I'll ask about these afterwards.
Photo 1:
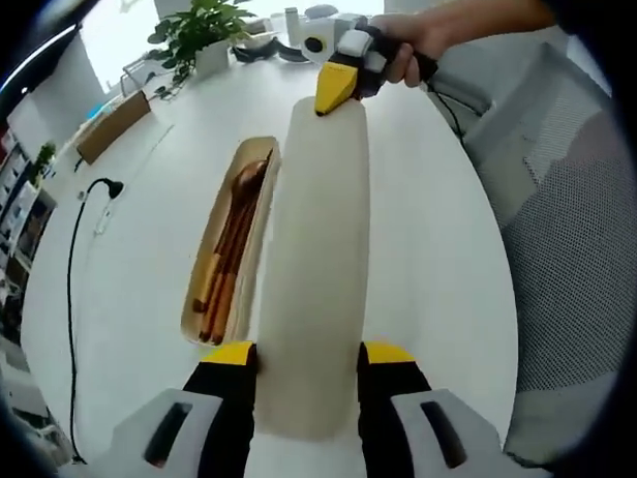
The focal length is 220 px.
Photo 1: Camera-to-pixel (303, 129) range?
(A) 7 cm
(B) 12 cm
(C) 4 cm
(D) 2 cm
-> B
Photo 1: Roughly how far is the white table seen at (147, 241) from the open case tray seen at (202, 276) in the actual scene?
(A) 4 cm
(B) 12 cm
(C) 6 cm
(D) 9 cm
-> B
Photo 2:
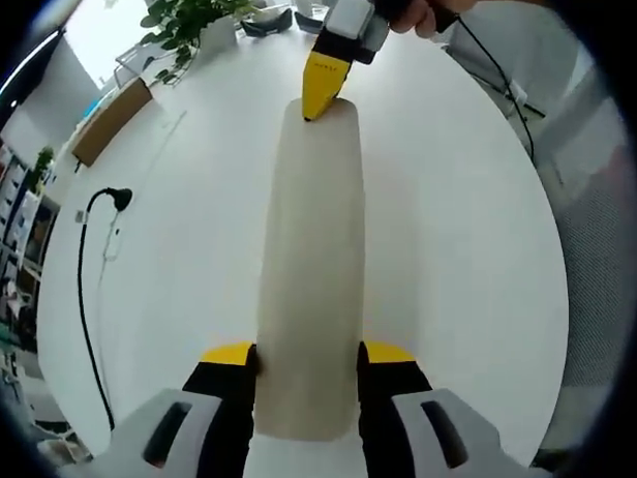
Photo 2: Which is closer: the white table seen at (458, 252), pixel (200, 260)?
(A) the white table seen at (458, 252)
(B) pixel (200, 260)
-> A
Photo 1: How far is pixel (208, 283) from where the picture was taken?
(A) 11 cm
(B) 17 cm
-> B
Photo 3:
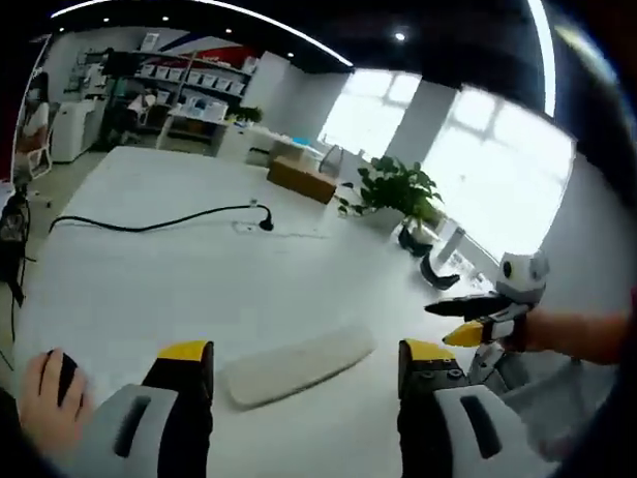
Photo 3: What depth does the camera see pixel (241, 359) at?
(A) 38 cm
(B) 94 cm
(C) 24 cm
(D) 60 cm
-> C
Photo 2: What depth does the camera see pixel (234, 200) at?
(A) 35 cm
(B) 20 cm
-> B
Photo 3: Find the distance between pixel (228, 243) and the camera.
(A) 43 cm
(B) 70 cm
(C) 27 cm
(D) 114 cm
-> A
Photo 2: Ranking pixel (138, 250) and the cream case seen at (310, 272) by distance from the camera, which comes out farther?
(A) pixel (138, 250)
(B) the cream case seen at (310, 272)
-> A
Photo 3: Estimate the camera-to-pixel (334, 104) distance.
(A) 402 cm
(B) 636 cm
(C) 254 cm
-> A
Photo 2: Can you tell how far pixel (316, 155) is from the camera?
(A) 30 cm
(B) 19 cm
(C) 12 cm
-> C
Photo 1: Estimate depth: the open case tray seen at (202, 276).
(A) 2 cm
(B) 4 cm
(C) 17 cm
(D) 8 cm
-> C
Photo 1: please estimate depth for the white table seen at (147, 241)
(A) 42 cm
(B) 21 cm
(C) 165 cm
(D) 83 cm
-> B
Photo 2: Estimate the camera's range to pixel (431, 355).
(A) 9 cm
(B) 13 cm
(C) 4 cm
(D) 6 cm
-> B
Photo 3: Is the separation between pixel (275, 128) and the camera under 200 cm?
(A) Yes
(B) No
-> B
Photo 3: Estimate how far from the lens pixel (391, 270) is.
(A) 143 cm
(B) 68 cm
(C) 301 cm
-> B
